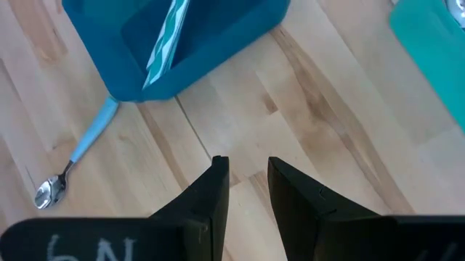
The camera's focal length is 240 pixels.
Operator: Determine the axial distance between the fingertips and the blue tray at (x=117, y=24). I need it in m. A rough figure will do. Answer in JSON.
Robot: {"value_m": 0.19}
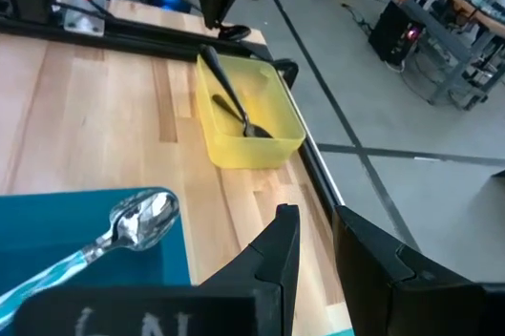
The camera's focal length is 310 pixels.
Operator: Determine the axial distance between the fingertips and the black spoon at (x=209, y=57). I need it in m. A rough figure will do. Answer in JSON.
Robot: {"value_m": 0.40}
